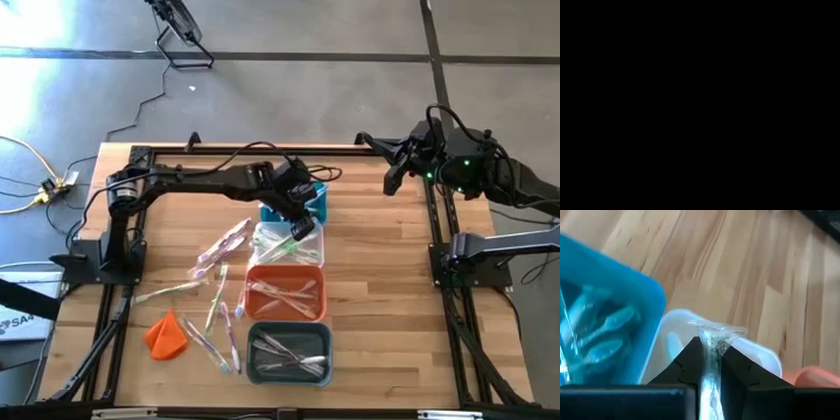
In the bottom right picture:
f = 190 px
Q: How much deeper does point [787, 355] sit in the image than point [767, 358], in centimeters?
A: 10.1 centimetres
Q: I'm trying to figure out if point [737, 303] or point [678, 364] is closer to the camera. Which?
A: Point [678, 364]
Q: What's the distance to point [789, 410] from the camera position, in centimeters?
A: 3.7 centimetres
